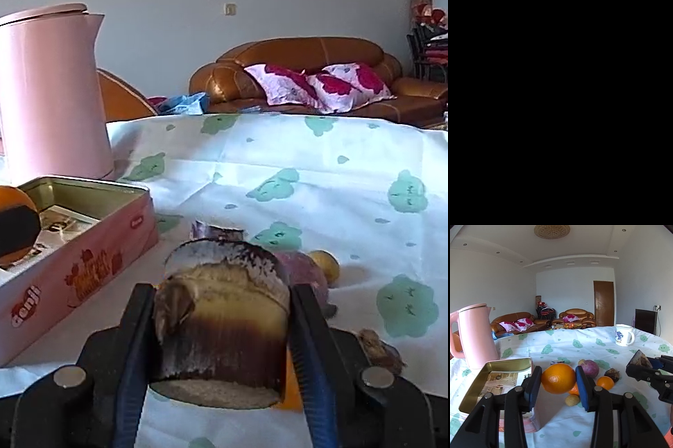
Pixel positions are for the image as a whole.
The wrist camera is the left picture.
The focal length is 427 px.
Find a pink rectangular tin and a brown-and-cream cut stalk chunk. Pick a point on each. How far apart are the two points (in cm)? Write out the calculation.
Pink rectangular tin: pixel (69, 270), depth ≈ 27.7 cm
Brown-and-cream cut stalk chunk: pixel (218, 324), depth ≈ 9.1 cm
Gap in the image plane ≈ 10.6 cm
Depth gap = 27.7 - 9.1 = 18.6 cm
Distance = √(gap in the image plane² + depth gap²) = √(10.6² + 18.6²) = 21.4 cm
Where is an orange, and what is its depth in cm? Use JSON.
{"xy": [0, 202], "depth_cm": 16.8}
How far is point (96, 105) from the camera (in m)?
0.493
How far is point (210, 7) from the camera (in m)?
2.867
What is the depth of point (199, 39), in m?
2.887
